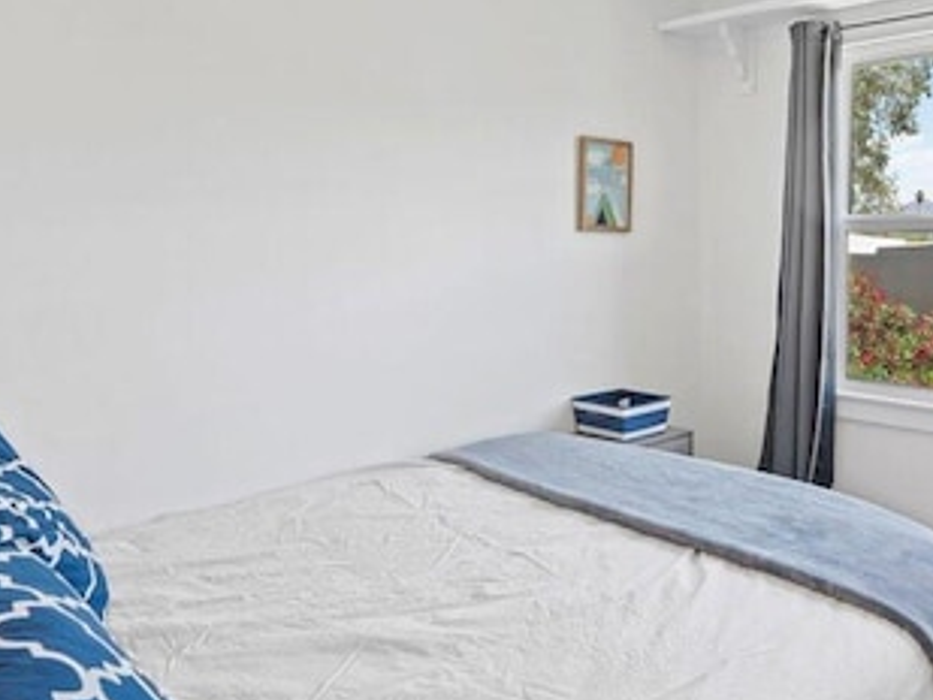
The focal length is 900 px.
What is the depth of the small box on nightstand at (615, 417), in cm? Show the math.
Endpoints: (569, 407), (670, 418)
Actual size ≈ 36.7 cm
Size in pixels = √((670 - 569)² + (418 - 407)²) = 102 px
Depth = focal length × actual size / size in pixels = 900 × 36.7 / 102 = 323.8 cm
